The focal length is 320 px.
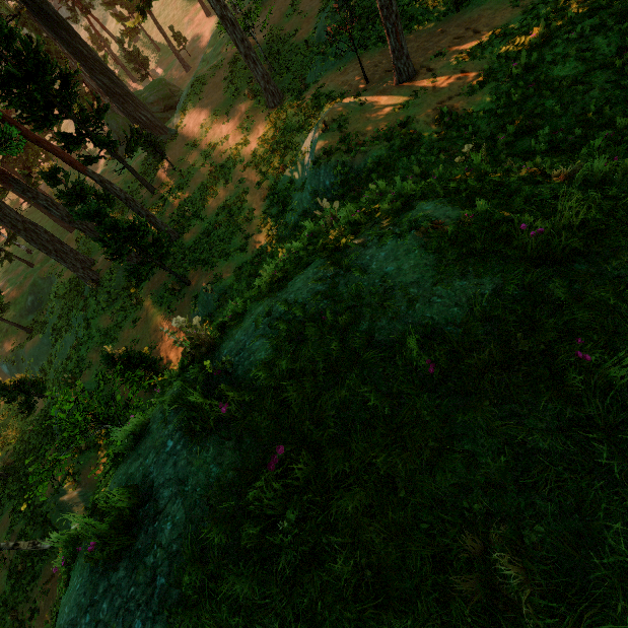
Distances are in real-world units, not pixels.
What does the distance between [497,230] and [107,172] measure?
4401 centimetres

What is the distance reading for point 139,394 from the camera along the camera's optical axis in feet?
53.6

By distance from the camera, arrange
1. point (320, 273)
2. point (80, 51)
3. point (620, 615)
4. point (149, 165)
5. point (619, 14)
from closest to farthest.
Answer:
point (620, 615) → point (320, 273) → point (619, 14) → point (80, 51) → point (149, 165)

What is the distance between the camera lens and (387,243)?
4582mm

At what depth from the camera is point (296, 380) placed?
10.7ft

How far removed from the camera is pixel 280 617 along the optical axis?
2137 millimetres

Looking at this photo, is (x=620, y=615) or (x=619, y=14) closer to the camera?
(x=620, y=615)

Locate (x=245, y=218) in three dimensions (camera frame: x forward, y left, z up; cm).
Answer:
(1846, 394, 545)

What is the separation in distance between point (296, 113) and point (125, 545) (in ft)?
70.4

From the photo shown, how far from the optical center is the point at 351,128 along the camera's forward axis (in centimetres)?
1308

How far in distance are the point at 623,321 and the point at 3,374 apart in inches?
1592

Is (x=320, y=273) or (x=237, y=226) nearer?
(x=320, y=273)

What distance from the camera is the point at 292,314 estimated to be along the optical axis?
427 centimetres

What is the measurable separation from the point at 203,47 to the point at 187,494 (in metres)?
54.8

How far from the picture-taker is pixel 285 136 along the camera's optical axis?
1930 centimetres

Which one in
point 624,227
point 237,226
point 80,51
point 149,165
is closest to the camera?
point 624,227

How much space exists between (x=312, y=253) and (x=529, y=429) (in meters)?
4.30

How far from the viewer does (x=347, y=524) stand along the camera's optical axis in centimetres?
223

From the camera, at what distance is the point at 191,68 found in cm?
4065

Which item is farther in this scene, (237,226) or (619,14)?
(237,226)

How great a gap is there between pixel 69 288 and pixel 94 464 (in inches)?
666

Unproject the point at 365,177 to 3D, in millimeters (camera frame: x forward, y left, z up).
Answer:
(12162, -1939, 5140)

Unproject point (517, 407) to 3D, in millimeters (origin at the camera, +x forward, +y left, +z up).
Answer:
(2326, -1447, -662)
